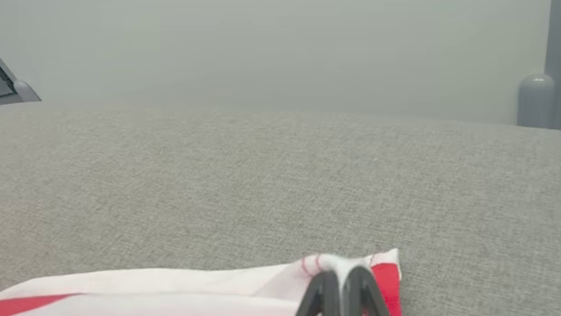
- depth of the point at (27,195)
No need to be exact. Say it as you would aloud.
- thirty-six centimetres
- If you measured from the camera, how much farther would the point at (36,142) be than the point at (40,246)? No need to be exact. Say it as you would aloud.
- fifteen centimetres
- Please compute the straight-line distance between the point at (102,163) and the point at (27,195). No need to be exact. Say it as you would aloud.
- six centimetres
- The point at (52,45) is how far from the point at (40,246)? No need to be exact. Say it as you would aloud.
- sixty-nine centimetres
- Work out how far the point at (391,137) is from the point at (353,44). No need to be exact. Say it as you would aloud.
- thirty-two centimetres
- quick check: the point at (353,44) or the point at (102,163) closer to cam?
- the point at (102,163)
